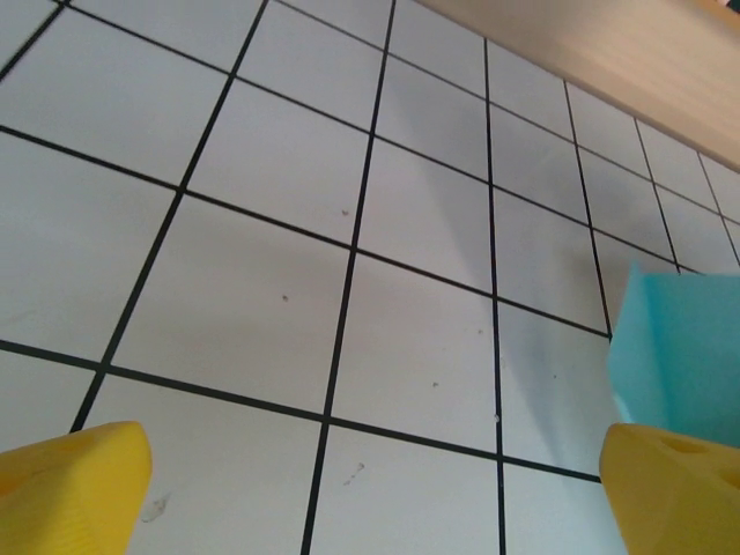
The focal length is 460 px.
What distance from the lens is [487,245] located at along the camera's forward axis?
316 millimetres

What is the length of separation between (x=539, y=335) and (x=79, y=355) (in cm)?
25.6

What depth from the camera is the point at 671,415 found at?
0.830 ft

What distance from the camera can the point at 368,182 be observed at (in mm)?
299

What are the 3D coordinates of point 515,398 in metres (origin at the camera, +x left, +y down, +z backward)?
(-0.086, 0.069, -0.267)

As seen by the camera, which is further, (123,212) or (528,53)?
(528,53)

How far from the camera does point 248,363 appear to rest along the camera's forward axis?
21.4 centimetres

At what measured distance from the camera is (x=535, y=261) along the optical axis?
32.9 centimetres

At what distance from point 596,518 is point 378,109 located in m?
0.297

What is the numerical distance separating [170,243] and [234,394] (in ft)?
0.269

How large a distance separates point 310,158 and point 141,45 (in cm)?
12.2

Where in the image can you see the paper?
(682, 353)

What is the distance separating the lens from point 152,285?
213 millimetres

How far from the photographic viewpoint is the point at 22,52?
0.791 feet

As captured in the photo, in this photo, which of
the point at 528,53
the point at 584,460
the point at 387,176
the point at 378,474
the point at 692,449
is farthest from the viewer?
the point at 528,53

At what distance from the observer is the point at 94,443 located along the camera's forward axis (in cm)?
8.0

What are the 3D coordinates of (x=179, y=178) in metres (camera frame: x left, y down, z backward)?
(0.101, -0.055, -0.245)

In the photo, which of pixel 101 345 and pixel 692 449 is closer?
pixel 692 449
